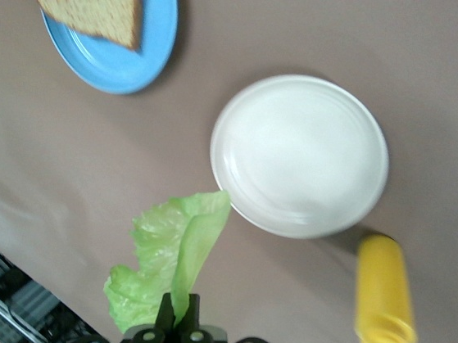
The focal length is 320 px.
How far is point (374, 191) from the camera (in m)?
0.35
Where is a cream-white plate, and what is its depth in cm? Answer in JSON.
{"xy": [301, 161], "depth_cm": 38.7}
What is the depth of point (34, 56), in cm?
48.8
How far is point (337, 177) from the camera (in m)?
0.38
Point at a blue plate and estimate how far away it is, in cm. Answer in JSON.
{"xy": [116, 69], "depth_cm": 42.0}
